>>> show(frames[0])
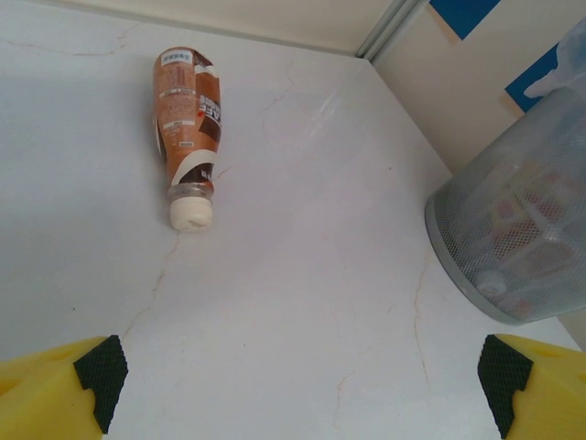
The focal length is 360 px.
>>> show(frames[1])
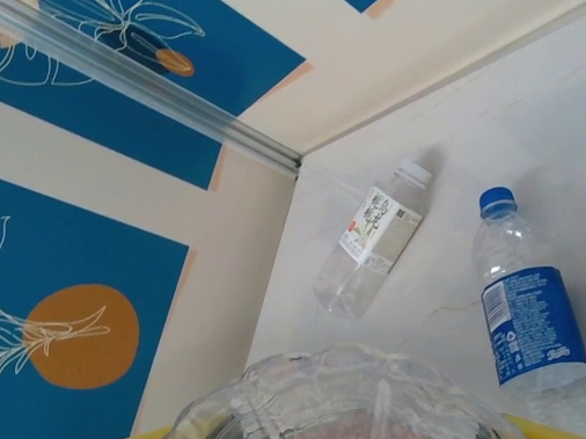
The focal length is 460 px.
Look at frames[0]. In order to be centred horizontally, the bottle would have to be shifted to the right.
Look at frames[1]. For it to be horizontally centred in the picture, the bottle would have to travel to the left.
